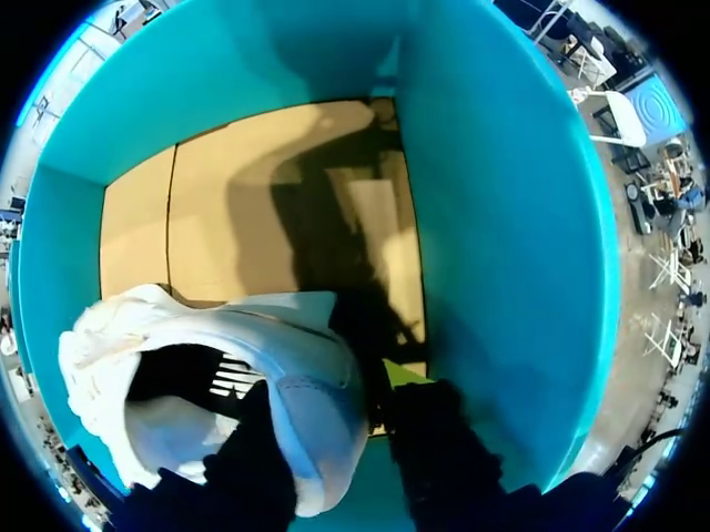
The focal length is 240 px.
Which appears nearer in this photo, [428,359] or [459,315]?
[459,315]

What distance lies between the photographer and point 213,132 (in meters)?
0.16

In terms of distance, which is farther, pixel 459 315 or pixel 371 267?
pixel 371 267

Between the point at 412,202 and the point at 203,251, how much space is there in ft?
0.54

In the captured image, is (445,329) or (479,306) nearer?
(479,306)

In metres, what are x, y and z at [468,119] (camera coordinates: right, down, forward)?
(0.045, -0.060, 0.070)

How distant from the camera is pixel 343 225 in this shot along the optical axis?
159mm

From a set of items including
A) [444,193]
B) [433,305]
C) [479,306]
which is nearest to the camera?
[479,306]

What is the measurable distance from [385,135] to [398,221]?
0.07 metres

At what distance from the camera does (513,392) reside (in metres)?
0.06

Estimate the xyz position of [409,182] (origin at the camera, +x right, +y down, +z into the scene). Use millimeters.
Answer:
(42, -65, 160)

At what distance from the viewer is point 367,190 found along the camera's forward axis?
6.30 inches

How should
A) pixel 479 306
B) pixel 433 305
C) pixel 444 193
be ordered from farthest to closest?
pixel 433 305, pixel 444 193, pixel 479 306

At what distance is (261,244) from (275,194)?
0.125 ft

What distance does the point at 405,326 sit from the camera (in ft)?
0.52

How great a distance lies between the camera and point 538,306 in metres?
0.05

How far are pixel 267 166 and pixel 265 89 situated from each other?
0.07 meters

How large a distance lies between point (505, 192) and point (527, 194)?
0.035ft

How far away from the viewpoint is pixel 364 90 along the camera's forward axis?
0.15 metres

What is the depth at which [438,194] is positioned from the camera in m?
0.11

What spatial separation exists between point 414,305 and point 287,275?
90 millimetres

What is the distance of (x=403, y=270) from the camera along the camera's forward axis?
15.9 centimetres

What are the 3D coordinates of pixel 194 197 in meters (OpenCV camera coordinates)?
(-0.133, -0.062, 0.158)
